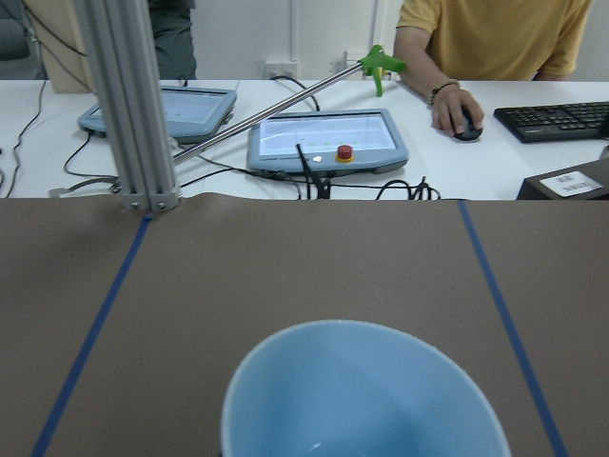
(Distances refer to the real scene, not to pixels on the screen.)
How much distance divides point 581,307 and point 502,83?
0.805 metres

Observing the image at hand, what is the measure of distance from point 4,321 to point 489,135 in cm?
86.3

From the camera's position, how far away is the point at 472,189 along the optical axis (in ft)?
2.484

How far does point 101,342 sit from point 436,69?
2.851ft

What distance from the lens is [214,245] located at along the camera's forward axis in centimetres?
50.6

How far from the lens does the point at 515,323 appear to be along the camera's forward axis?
420mm

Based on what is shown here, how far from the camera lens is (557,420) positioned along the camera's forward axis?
1.138 feet

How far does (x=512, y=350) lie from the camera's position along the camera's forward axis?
39.7 cm

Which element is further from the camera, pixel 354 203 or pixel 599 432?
pixel 354 203

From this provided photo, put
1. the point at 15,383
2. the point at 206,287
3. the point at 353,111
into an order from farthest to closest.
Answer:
the point at 353,111 → the point at 206,287 → the point at 15,383

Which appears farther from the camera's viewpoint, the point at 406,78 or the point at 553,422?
the point at 406,78

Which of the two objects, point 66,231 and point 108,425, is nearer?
point 108,425

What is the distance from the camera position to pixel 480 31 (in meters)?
1.030

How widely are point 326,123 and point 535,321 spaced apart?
587mm

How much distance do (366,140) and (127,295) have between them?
0.544 meters

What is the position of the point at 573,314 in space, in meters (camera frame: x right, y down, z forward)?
(0.262, 0.086, 0.427)

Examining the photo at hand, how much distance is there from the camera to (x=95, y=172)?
783 mm

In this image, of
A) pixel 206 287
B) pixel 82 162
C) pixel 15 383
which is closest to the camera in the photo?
pixel 15 383

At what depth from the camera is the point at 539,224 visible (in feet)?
1.742

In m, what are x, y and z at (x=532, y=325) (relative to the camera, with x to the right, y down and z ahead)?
(0.217, 0.094, 0.418)

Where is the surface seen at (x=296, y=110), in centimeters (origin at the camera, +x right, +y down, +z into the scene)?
(-1.8, -25.4, 96.0)

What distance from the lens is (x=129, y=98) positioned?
0.478 m

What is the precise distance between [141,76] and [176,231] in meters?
0.177
